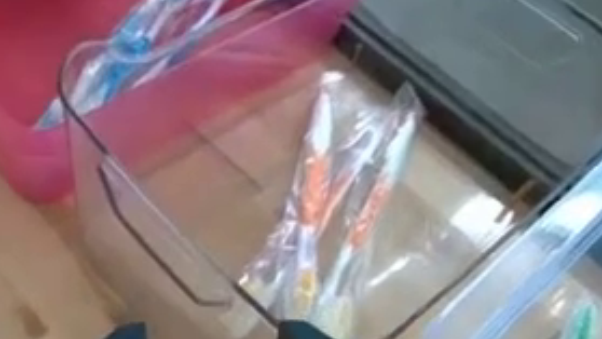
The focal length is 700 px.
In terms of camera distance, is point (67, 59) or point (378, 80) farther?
point (378, 80)

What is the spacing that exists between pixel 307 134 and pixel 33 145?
167mm

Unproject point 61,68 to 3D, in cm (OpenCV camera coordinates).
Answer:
(-14.5, -6.3, 41.7)

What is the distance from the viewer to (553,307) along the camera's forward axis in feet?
1.315

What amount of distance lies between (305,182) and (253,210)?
32 mm

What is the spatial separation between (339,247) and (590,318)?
13.9 cm

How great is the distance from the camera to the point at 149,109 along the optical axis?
362mm

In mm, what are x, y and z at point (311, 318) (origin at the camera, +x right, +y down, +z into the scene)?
(4, 71, 339)

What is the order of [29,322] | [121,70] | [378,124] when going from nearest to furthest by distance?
[29,322] → [121,70] → [378,124]

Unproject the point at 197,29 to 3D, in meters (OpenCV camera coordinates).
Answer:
(-0.066, -0.087, 0.446)

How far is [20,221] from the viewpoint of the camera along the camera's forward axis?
34.3 centimetres

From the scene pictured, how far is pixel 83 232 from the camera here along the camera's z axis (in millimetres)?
348

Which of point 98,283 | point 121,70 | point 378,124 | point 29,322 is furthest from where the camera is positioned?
point 378,124

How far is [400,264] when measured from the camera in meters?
0.391

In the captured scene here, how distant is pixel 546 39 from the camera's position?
1.339ft

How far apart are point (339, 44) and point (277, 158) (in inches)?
4.21

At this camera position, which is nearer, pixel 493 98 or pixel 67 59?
pixel 67 59

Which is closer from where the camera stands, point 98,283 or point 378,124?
point 98,283

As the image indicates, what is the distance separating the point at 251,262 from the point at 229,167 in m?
0.064

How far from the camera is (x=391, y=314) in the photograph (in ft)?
1.214

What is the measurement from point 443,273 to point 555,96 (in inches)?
4.61

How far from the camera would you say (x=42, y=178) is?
0.332m

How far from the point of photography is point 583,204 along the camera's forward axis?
0.242 metres
